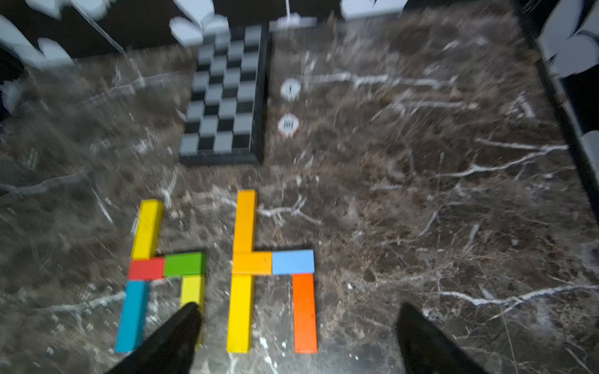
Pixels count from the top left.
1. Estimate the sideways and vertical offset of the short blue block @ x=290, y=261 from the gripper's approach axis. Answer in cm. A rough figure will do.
1 cm left, then 13 cm down
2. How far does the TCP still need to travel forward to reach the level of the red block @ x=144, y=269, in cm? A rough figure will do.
17 cm
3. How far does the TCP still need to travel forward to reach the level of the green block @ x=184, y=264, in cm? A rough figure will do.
17 cm
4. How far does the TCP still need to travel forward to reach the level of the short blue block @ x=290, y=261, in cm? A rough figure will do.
16 cm
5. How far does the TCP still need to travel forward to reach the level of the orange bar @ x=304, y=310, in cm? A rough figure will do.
12 cm
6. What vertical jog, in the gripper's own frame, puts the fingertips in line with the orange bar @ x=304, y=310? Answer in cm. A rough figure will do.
17 cm down
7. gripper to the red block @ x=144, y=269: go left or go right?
left
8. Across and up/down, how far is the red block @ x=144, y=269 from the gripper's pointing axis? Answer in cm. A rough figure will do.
24 cm left, then 16 cm down
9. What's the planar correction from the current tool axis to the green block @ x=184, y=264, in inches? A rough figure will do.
7 in left, then 6 in down
